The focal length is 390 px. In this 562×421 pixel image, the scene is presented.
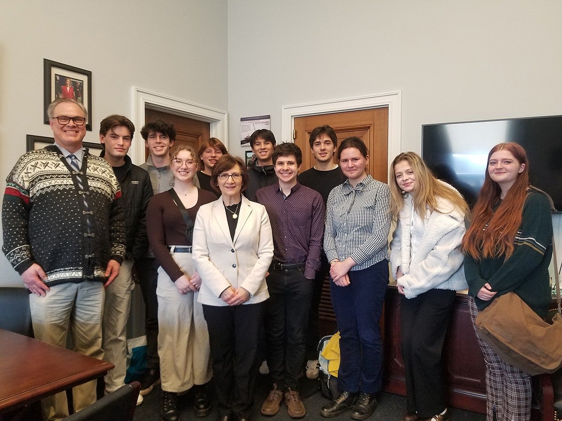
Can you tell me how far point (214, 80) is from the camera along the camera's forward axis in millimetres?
3914

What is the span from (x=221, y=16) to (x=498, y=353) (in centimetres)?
378

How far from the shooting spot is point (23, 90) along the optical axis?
2.36 metres

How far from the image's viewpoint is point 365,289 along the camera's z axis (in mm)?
2119

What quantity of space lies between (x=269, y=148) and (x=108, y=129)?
1016mm

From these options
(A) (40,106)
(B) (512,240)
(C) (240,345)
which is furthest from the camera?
(A) (40,106)

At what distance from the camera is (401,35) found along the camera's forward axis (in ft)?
10.6

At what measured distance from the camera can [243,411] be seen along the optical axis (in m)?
2.04

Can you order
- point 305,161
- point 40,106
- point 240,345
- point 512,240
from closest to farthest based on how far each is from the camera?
1. point 512,240
2. point 240,345
3. point 40,106
4. point 305,161

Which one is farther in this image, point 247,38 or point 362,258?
point 247,38

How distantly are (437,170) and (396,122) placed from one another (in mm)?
580

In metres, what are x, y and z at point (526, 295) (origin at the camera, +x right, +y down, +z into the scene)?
(1.06, 0.37, 1.70)

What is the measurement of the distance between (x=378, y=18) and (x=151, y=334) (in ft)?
10.5

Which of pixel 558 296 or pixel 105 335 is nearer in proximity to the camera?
pixel 558 296

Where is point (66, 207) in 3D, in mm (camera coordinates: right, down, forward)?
(-981, -14, 1799)

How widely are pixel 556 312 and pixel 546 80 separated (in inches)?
68.6

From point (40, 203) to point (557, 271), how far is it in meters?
2.37

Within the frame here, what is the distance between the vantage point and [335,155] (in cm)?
283

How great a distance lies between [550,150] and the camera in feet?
8.53

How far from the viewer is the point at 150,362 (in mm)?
2605

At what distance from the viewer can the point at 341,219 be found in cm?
218

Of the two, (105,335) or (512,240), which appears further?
(105,335)

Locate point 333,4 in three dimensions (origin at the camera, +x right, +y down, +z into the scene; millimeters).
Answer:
(467, -1842, 3523)
